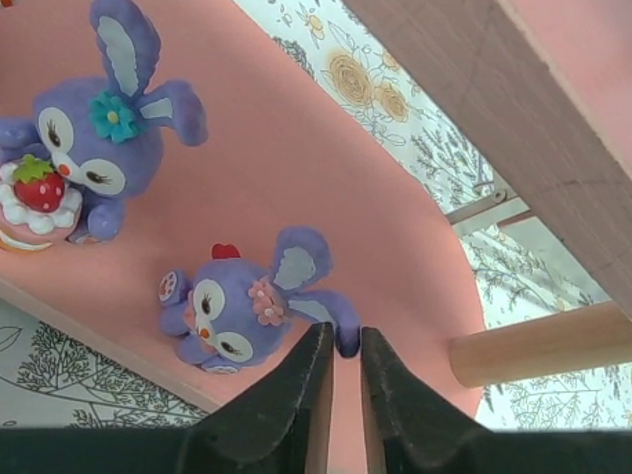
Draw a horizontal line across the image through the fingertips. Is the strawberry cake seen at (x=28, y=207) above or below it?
above
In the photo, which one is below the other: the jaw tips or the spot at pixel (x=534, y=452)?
the spot at pixel (x=534, y=452)
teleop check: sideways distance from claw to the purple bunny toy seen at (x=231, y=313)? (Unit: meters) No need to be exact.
left 0.03 meters
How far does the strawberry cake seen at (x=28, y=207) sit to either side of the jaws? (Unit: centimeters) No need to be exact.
left 9 centimeters
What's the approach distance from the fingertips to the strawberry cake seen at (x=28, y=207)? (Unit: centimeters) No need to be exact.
3 centimeters
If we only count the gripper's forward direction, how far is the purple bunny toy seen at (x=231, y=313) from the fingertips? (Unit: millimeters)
13 millimeters
